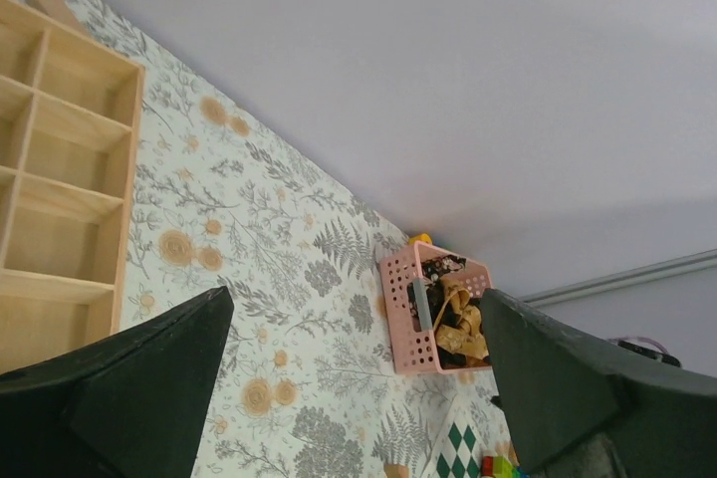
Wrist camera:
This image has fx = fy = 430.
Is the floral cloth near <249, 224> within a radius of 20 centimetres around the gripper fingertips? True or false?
False
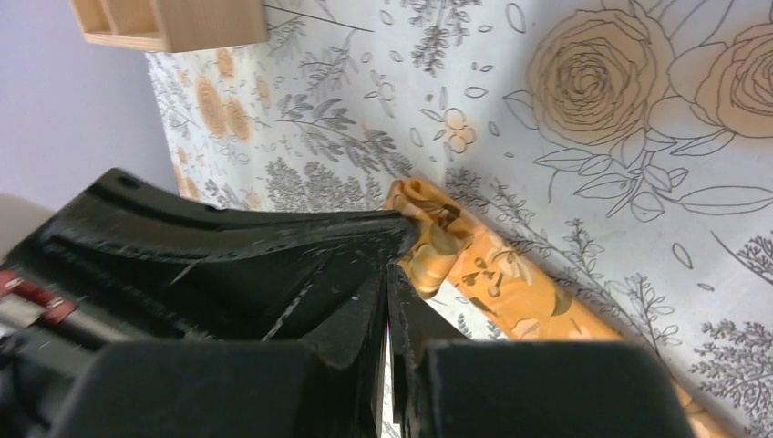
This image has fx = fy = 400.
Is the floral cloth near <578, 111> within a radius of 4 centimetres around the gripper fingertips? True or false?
False
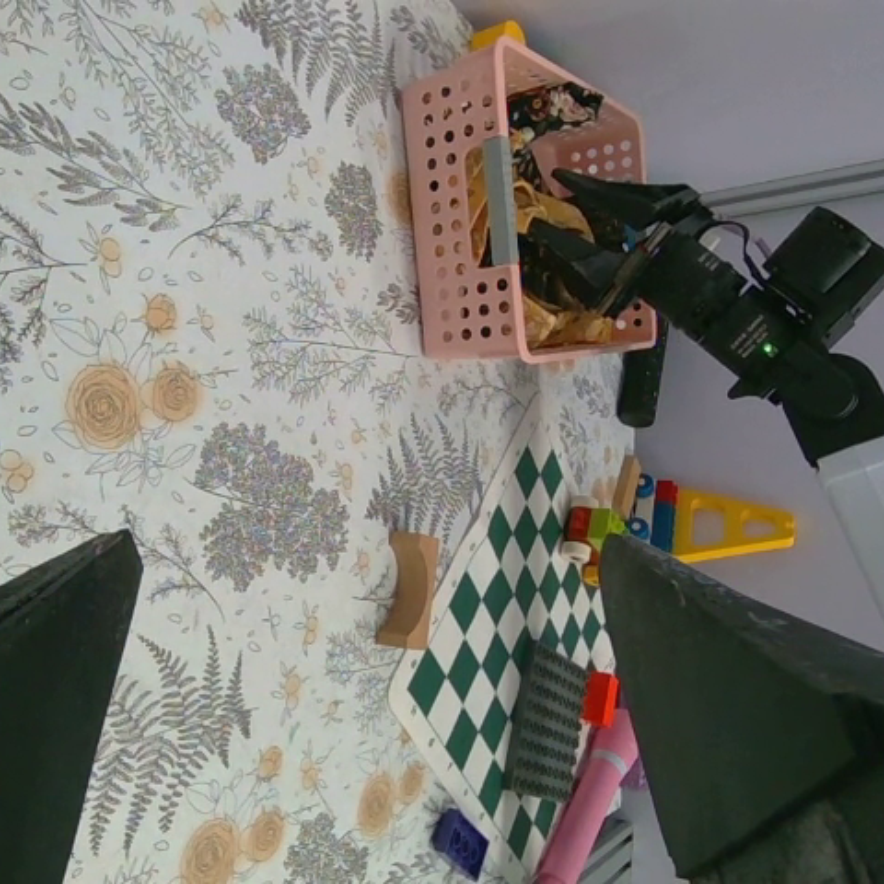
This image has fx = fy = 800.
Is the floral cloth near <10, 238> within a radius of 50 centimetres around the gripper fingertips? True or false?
True
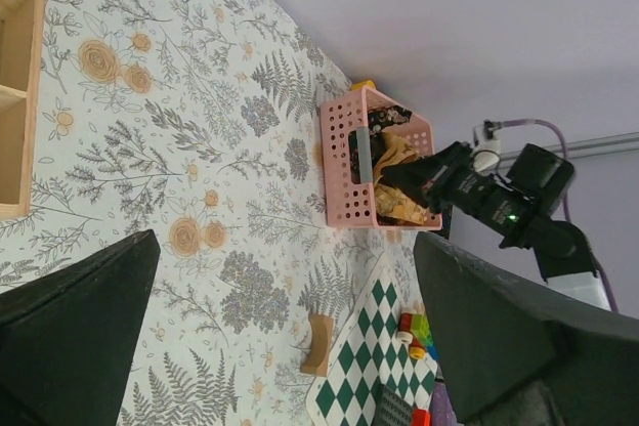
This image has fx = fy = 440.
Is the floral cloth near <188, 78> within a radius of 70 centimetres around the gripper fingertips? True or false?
True
